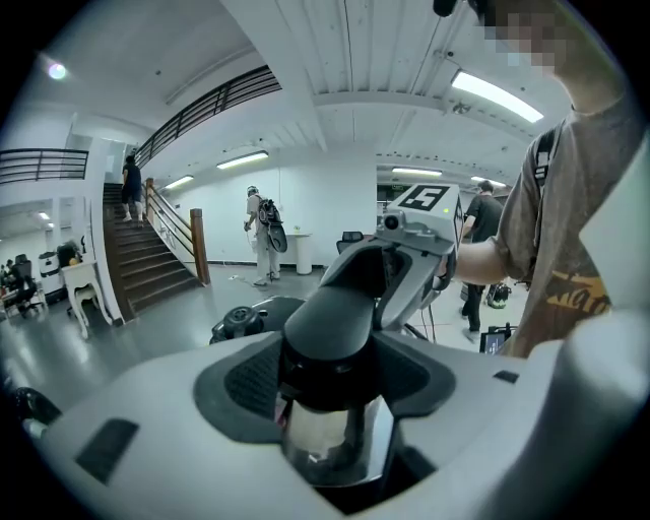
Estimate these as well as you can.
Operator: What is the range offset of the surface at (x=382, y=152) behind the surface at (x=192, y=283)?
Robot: 0.93 metres
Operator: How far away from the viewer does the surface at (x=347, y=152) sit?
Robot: 2.65 metres
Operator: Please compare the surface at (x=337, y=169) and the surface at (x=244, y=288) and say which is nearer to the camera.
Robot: The surface at (x=244, y=288)
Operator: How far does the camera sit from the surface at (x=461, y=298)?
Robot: 2.03 metres
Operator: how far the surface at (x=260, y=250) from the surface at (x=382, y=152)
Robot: 3.37 metres
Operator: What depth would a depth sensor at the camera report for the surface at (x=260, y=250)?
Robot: 2.23 metres
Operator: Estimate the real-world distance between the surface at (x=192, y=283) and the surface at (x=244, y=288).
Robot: 0.98 metres
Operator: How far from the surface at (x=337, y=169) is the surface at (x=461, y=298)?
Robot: 3.27 metres
